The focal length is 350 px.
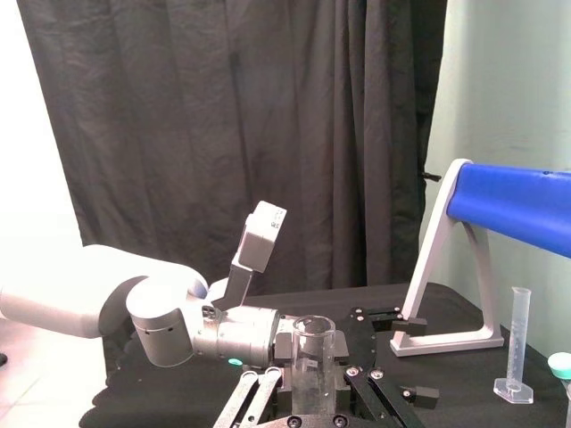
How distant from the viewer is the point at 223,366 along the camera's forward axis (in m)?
0.50

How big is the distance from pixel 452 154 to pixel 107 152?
46.75 inches

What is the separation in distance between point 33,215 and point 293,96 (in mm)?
1200

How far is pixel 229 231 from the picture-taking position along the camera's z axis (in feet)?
4.05

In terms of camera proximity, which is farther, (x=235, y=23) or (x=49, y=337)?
(x=49, y=337)

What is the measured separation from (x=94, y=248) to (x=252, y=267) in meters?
0.25

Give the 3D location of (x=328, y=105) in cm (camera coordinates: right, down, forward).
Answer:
(11.6, -33.2, 102.2)

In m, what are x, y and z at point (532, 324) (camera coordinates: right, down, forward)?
(0.611, 0.263, 0.875)

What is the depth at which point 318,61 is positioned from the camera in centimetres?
103.2

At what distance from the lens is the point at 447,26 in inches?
44.46

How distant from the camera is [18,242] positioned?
1.50 metres

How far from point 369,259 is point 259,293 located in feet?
1.69

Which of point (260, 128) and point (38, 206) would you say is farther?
point (38, 206)

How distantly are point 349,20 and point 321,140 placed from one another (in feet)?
1.06

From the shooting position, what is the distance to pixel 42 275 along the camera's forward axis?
0.37 m

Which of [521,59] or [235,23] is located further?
[235,23]

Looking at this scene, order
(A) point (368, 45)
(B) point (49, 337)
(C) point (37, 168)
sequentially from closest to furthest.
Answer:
(A) point (368, 45) → (C) point (37, 168) → (B) point (49, 337)

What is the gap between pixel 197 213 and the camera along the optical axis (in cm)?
123.9

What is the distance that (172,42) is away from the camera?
111.7 centimetres

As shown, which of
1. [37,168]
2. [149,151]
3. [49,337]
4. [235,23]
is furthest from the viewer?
[49,337]

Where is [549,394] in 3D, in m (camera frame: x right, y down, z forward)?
(0.311, 0.210, 0.417)

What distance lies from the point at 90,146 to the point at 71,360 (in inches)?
39.44

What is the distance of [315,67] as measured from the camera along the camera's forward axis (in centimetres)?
104.3
